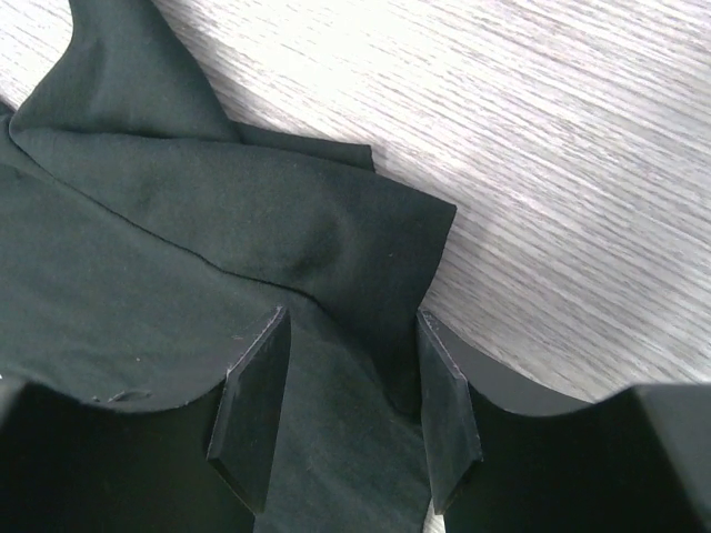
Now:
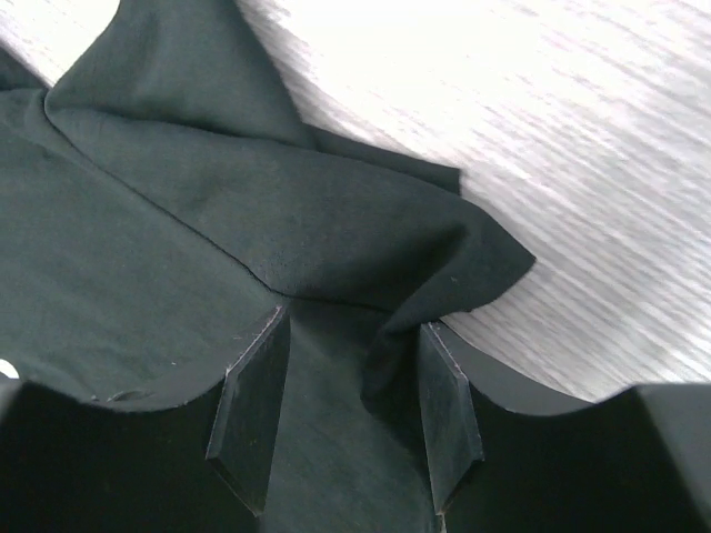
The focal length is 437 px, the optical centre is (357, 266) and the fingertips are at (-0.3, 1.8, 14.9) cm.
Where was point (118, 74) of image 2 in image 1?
[72, 95]
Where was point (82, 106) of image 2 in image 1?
[42, 126]
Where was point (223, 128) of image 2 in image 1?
[158, 133]
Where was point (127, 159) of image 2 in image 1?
[78, 169]
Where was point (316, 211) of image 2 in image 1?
[238, 199]
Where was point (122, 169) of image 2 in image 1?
[76, 179]
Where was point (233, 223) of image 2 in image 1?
[176, 219]
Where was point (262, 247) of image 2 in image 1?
[205, 237]
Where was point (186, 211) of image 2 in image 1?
[135, 213]
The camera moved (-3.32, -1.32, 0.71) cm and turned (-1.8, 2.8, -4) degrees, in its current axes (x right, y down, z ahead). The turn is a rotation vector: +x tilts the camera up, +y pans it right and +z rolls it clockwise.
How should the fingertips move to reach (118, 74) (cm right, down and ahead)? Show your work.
In image 1: (72, 95)
Lens distortion: small
Without the rotation = (72, 95) rotated by (1.8, -2.8, 4) degrees = (50, 52)
Parallax in x = 50 − 118 = -68 px
Pixels from centre = 50 − 357 = -307 px
Depth = (focal length × move right − pixels from centre × move ahead) / parallax = (437 × (-3.32) − (-307) × 0.71) / (-68) = (-1450.84 − (-217.97)) / (-68) = -1232.87 / (-68) = 18.1 cm
Right of the camera = (x − centre x) × depth / focal length = (118 − 357) × 18.1 / 437 = -9.9 cm
Down from the camera = (y − centre y) × depth / focal length = (74 − 266) × 18.1 / 437 = -8.0 cm
Offset = (right, down, depth) − fingertips = (-9.9, -8.0, 18.1) − (-0.3, 1.8, 14.9) = (-9.6, -9.8, 3.2) cm
If I closed now, would that point be between the fingertips? no
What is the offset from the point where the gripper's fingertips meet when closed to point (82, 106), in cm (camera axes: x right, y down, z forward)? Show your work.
In image 1: (42, 126)
Lens distortion: small
Without the rotation = (42, 126) rotated by (1.8, -2.8, 4) degrees = (16, 82)
Parallax in x = 16 − 82 = -66 px
Pixels from centre = 16 − 357 = -341 px
Depth = (focal length × move right − pixels from centre × move ahead) / parallax = (437 × (-3.32) − (-341) × 0.71) / (-66) = (-1450.84 − (-242.11)) / (-66) = -1208.73 / (-66) = 18.3 cm
Right of the camera ≈ -11.7 cm
Down from the camera ≈ -6.8 cm
Offset = (right, down, depth) − fingertips = (-11.7, -6.8, 18.3) − (-0.3, 1.8, 14.9) = (-11.4, -8.6, 3.4) cm
If I closed now, would that point be between the fingertips? no
